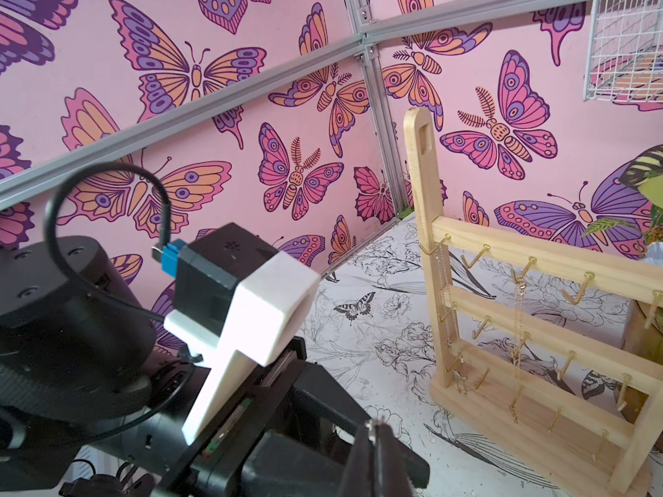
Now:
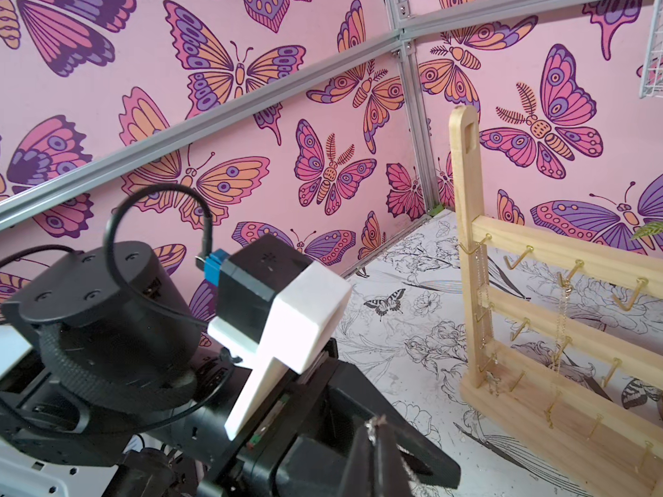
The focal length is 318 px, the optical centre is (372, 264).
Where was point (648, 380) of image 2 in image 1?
[600, 371]
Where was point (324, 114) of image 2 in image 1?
[288, 118]
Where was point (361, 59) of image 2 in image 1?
[324, 62]
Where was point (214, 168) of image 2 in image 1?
[172, 174]
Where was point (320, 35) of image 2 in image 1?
[281, 37]
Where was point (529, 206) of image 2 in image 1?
[493, 207]
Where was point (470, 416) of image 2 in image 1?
[440, 416]
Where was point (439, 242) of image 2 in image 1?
[408, 244]
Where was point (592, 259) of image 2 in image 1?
[545, 255]
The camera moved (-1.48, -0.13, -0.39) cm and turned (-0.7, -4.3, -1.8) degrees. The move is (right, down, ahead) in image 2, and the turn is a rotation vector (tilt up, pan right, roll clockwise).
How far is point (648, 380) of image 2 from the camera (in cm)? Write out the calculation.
Same point in image 1: (600, 371)
Lens distortion: small, but non-square pixels can throw off triangulation
Depth ≈ 26.0 cm
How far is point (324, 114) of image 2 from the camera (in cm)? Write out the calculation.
Same point in image 1: (288, 118)
Lens distortion: small, but non-square pixels can throw off triangulation
Depth ≈ 67.0 cm
